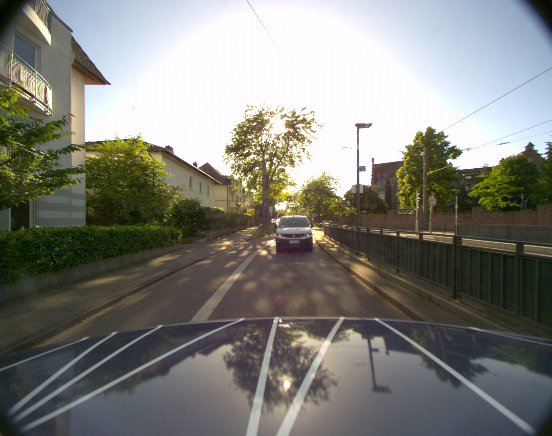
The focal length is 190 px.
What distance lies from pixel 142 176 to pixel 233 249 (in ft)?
30.2

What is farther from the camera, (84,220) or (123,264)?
(84,220)

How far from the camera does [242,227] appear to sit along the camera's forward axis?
25874 mm

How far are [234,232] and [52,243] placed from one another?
16740mm

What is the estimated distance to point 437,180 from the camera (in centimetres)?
2820

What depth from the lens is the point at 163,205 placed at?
545 inches

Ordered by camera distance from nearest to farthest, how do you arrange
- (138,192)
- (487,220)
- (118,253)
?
(118,253) → (138,192) → (487,220)

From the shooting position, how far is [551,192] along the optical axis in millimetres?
16971

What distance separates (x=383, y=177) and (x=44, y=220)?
63.1m

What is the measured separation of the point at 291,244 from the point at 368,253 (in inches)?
163

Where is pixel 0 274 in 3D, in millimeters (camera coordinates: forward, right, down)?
(3316, -4723, 929)

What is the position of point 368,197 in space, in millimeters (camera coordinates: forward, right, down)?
(43129, 20294, -5137)

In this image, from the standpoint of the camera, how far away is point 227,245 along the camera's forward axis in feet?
40.8

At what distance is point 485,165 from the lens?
198 ft

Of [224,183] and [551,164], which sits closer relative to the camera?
[551,164]

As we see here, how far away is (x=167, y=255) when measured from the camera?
8.35 metres

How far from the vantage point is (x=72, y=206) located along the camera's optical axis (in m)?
8.90

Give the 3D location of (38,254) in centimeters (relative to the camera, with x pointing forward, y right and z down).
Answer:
(383, -471, 69)

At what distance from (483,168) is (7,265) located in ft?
354

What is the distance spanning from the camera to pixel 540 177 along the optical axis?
743 inches

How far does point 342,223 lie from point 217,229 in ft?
108

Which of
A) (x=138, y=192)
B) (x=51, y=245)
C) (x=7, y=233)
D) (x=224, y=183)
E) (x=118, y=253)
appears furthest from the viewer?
(x=224, y=183)

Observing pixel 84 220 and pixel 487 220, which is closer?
pixel 84 220
